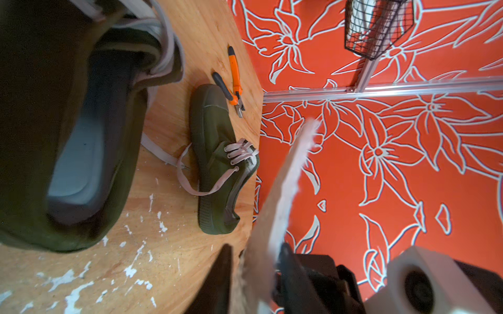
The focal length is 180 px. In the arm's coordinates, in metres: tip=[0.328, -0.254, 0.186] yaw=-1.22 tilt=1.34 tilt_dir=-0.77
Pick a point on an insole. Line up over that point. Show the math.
Insole: pixel (84, 168)
Going straight down, the gripper lands at: (95, 227)
Offset right in the image ≈ 0.009 m (measured parallel to the ground, though from here the point appears left of the landing spot)
Offset up in the image ≈ 0.037 m
Image right, in the arm's axes = (cos(yaw), sin(yaw)) = (cos(-1.22), sin(-1.22)) = (0.344, -0.939)
Image up, in the arm's axes = (-sin(yaw), cos(yaw)) = (0.939, 0.344)
Move = offset right × image right + offset up × image up = 0.009 × (0.344, -0.939) + 0.037 × (0.939, 0.344) = (0.038, 0.004) m
Target = tip + move = (0.328, -0.254) + (0.038, 0.004) = (0.366, -0.250) m
Length of the move = √(0.038² + 0.004²) = 0.038 m
Already lined up (within 0.02 m)? 0.038 ≥ 0.02, so no
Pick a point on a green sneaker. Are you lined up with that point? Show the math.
Green sneaker: pixel (228, 158)
Going straight down, the gripper lands at: (95, 227)
Offset right in the image ≈ 0.185 m
Offset up in the image ≈ 0.034 m
Image right, in the arm's axes = (cos(yaw), sin(yaw)) = (cos(-1.22), sin(-1.22)) = (0.344, -0.939)
Image up, in the arm's axes = (-sin(yaw), cos(yaw)) = (0.939, 0.344)
Move = offset right × image right + offset up × image up = 0.185 × (0.344, -0.939) + 0.034 × (0.939, 0.344) = (0.096, -0.162) m
Target = tip + move = (0.328, -0.254) + (0.096, -0.162) = (0.424, -0.416) m
Length of the move = √(0.096² + (-0.162)²) = 0.188 m
Lined up (within 0.02 m)? 0.188 ≥ 0.02, so no
